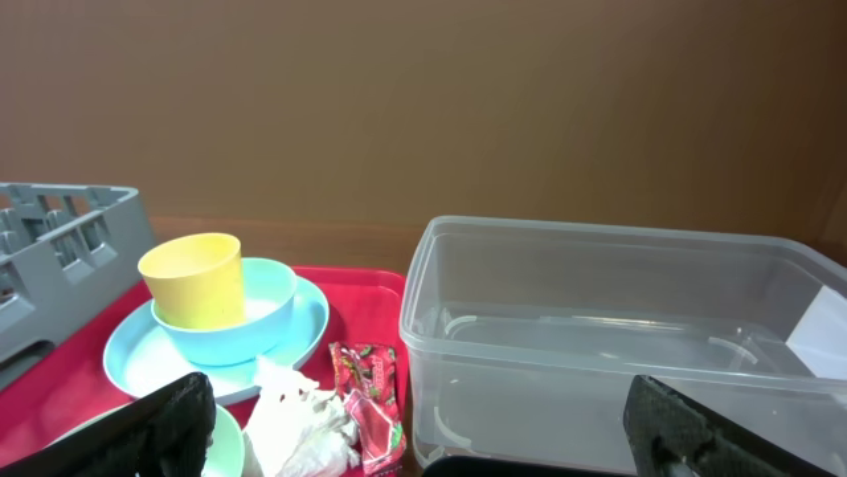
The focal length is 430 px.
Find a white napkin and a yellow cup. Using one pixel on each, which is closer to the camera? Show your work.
White napkin: at (301, 435), depth ≈ 27.0 cm
Yellow cup: at (189, 269), depth ≈ 34.5 cm
Compare the depths: 27.0 < 34.5
Closer: white napkin
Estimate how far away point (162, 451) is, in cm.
7.7
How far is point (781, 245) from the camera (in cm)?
32.2
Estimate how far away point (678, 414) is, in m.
0.076
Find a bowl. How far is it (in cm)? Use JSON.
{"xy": [221, 346], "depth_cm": 32.8}
